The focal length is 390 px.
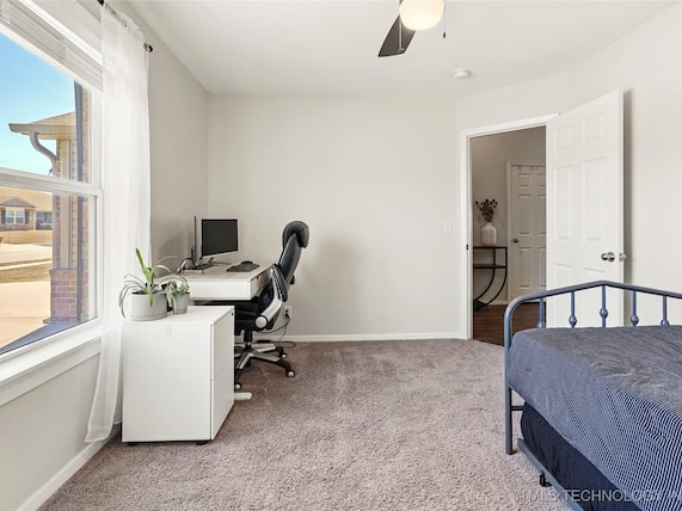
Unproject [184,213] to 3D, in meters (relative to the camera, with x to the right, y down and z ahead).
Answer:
(-1.26, -0.34, 3.14)

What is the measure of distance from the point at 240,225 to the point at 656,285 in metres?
3.29

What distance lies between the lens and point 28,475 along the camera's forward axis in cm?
148

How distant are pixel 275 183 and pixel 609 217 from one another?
2760 mm

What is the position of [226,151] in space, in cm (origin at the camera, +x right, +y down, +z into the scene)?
(-110, -100, 374)

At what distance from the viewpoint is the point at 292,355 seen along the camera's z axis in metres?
3.37

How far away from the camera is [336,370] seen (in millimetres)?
2982

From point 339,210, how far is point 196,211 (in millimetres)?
1306

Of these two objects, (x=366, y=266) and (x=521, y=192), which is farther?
(x=521, y=192)

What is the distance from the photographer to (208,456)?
1851 millimetres

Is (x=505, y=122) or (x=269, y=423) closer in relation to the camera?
(x=269, y=423)

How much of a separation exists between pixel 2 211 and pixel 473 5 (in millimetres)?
2525

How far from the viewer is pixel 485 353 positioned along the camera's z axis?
11.0 ft

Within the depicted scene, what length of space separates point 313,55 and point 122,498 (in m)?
2.87

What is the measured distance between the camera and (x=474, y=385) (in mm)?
2668

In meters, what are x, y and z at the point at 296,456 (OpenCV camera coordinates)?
(-0.21, 0.95, 1.84)

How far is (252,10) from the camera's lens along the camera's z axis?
90.1 inches

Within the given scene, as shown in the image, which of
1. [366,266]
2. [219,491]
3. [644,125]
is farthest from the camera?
[366,266]

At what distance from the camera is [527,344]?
1601 mm

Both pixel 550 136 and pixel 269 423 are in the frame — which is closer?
pixel 269 423

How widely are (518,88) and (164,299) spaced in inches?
131

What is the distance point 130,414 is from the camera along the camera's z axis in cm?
192

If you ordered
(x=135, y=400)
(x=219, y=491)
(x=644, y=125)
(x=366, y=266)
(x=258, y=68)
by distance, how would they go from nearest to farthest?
(x=219, y=491) → (x=135, y=400) → (x=644, y=125) → (x=258, y=68) → (x=366, y=266)
